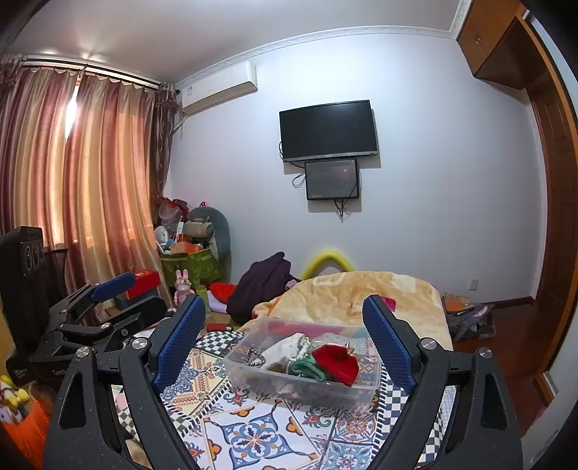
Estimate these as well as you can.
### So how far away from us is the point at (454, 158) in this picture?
The depth is 48.7in.

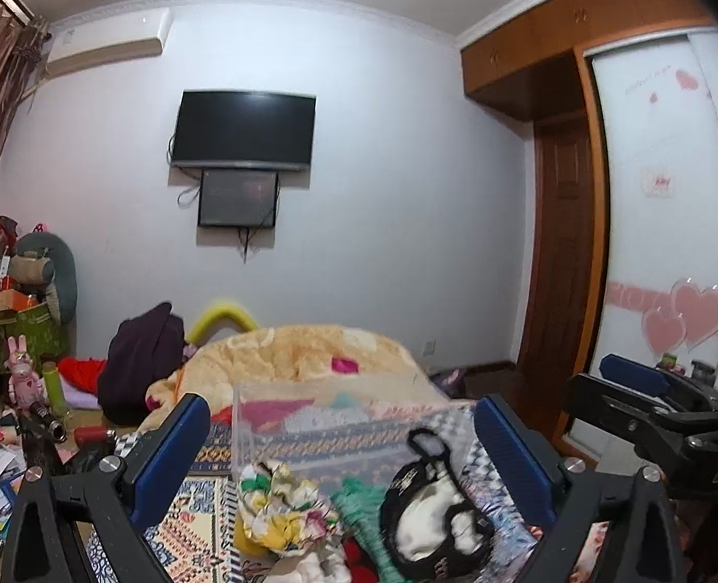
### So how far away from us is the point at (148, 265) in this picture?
The depth is 55.2in.

